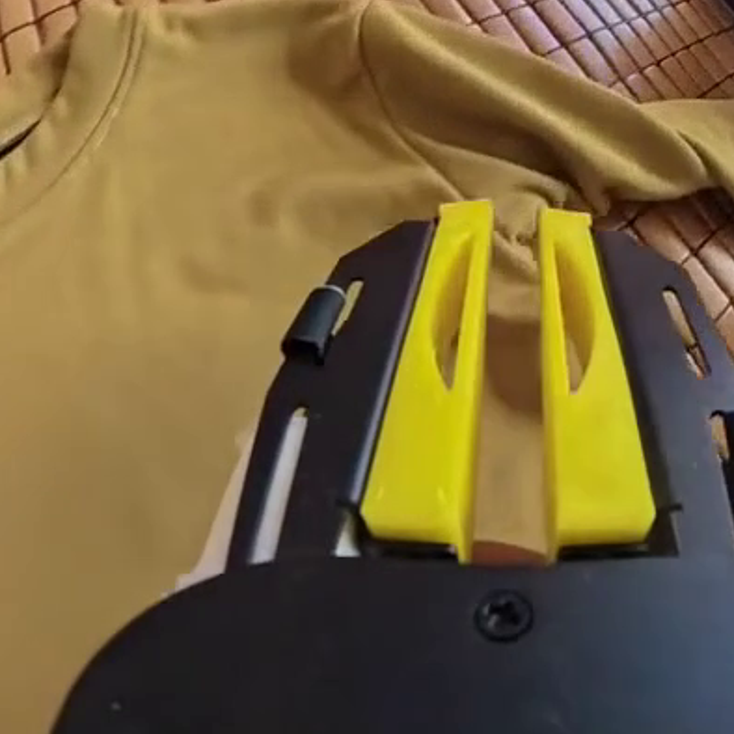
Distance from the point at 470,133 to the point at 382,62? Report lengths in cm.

5.7 cm

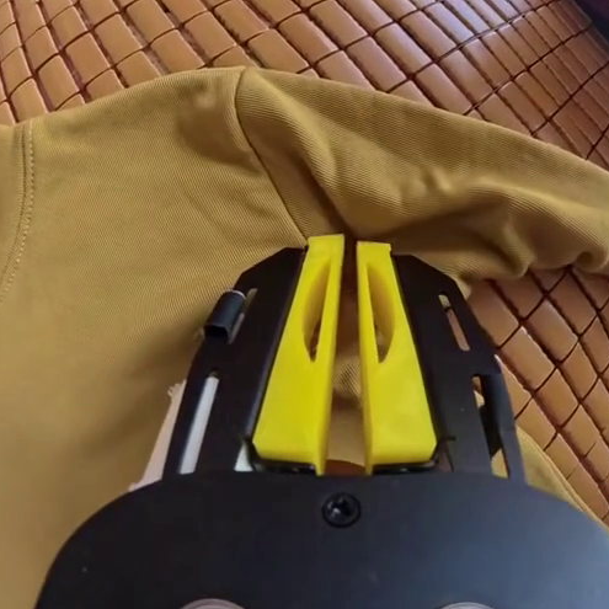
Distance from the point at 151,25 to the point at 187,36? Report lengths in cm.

3.0 cm

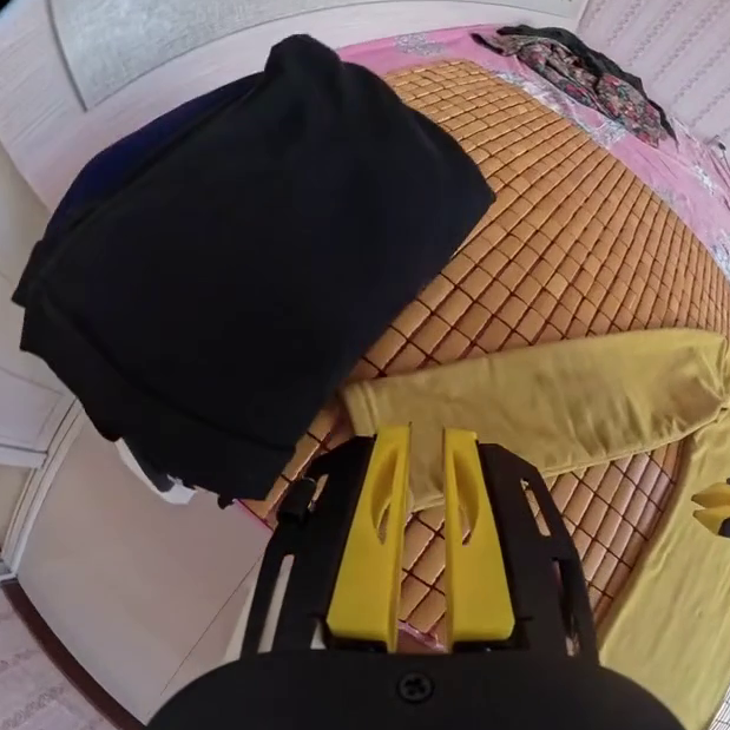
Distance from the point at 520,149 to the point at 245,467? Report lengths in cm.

57.7 cm

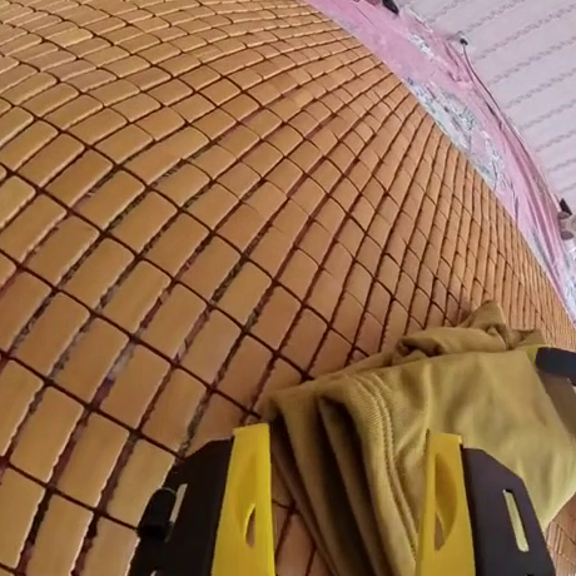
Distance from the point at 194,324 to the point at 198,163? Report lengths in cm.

12.3 cm

